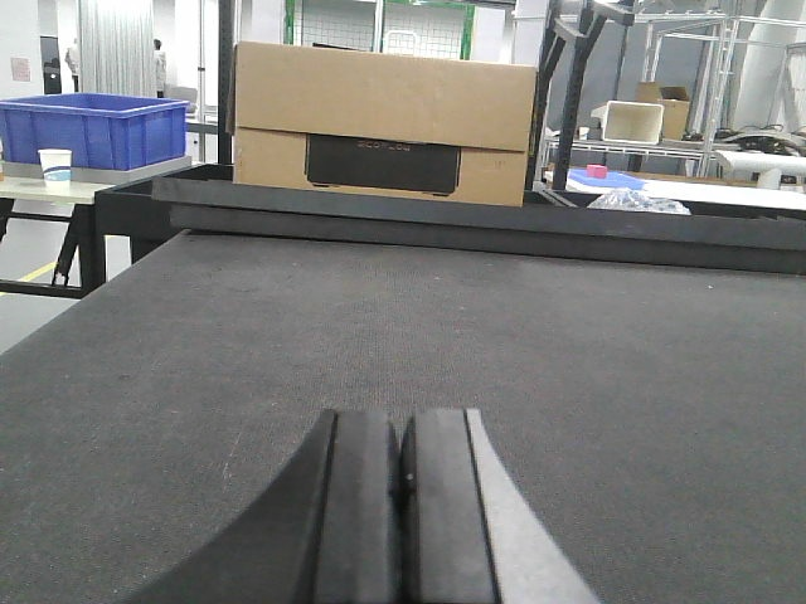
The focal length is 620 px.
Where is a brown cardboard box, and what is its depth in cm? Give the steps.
Position in the image: (378, 93)
Edges: (233, 111), (528, 137)
Size in the image = sqrt((528 - 233)^2 + (137 - 111)^2) = 296 px
Real size ≈ 44.8 cm
Depth = focal length * real size / size in the image = 620 * 44.8 / 296 = 93.8 cm
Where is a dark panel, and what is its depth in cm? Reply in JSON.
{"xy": [382, 164], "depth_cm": 94.6}
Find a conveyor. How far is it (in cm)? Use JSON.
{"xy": [378, 315], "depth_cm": 66.9}
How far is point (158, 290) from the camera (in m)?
0.701
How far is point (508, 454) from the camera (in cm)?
43.0
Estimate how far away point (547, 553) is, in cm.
8.0
